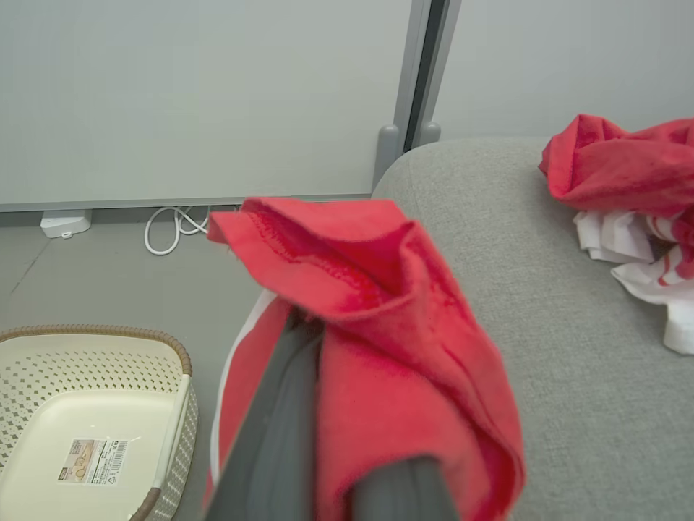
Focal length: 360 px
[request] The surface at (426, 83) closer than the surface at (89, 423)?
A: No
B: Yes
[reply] A: No
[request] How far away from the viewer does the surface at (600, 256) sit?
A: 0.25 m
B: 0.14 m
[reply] A: 0.25 m
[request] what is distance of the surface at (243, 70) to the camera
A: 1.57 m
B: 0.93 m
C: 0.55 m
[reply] C: 0.55 m
